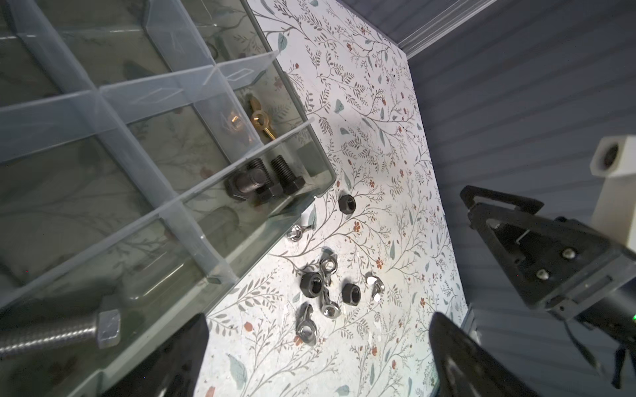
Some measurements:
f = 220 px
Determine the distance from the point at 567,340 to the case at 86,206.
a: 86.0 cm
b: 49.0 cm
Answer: a
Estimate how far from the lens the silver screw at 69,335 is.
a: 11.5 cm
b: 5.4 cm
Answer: a
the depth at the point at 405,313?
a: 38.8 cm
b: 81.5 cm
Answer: a
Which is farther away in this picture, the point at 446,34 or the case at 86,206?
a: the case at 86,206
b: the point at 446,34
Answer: b
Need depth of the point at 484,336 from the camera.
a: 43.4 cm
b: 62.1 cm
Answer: b
